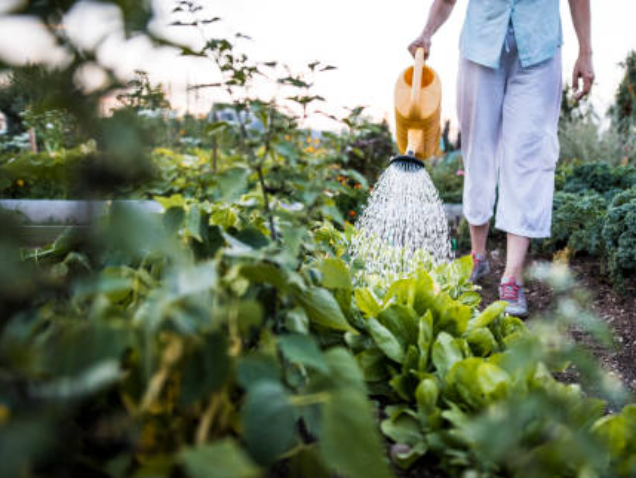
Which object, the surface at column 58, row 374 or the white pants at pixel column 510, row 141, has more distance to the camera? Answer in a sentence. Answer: Of the surface at column 58, row 374 and the white pants at pixel column 510, row 141, the more remote from the camera is the white pants at pixel column 510, row 141.
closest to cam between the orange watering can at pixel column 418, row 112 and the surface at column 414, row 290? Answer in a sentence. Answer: Of the orange watering can at pixel column 418, row 112 and the surface at column 414, row 290, the camera is closer to the surface at column 414, row 290.
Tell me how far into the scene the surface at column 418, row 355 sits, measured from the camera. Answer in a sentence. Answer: Along the camera's viewing axis, the surface at column 418, row 355 is 1.28 meters out.
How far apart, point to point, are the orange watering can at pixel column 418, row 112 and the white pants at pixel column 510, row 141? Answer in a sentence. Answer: The orange watering can at pixel column 418, row 112 and the white pants at pixel column 510, row 141 are 0.35 meters apart.
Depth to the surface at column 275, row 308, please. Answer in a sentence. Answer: The distance between the lens and the surface at column 275, row 308 is 1.02 meters.
